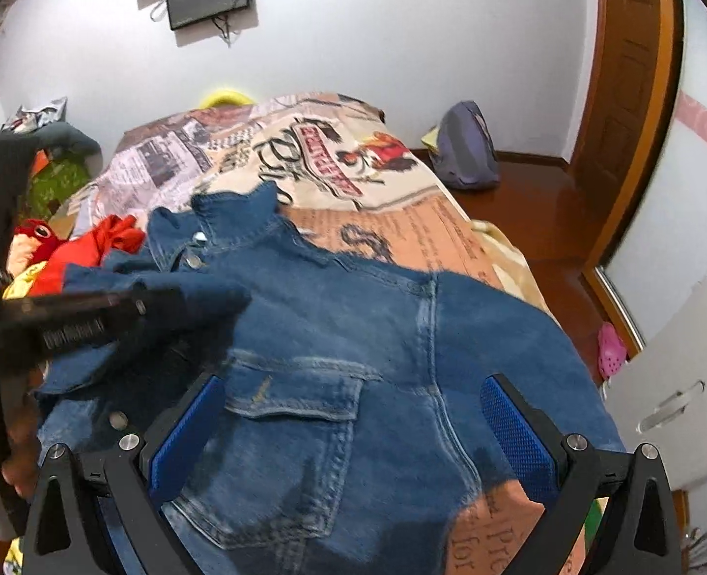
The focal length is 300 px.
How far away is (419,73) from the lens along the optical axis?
123.2cm

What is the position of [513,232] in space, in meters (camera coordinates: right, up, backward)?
(0.706, 0.243, -1.190)

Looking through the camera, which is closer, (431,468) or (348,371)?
(431,468)

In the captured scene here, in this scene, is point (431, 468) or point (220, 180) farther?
point (220, 180)

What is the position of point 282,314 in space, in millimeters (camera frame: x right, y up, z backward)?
(-67, -25, -279)

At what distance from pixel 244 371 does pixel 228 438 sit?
0.06 metres

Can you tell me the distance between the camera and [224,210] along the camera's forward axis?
1.130ft

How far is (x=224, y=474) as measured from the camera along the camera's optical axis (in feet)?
0.50

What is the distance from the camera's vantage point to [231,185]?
0.42m

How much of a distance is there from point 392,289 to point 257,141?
477 millimetres

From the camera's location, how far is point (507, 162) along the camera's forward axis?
164.8 cm

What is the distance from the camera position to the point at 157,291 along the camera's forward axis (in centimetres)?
16.6

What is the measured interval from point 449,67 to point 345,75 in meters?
0.55

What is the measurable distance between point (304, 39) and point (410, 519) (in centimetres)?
160.5

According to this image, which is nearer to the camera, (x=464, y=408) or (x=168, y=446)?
(x=168, y=446)

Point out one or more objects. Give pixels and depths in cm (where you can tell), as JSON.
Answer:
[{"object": "purple bag", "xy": [463, 148], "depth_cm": 130.1}, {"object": "blue denim jacket", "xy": [339, 340], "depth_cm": 25.7}, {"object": "wooden door", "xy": [625, 114]}, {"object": "newspaper-print cover", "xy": [359, 174], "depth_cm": 52.8}, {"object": "white cabinet", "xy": [678, 400]}, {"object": "red garment", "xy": [98, 247], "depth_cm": 36.7}]

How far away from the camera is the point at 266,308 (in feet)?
0.93

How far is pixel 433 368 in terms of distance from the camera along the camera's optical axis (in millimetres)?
234
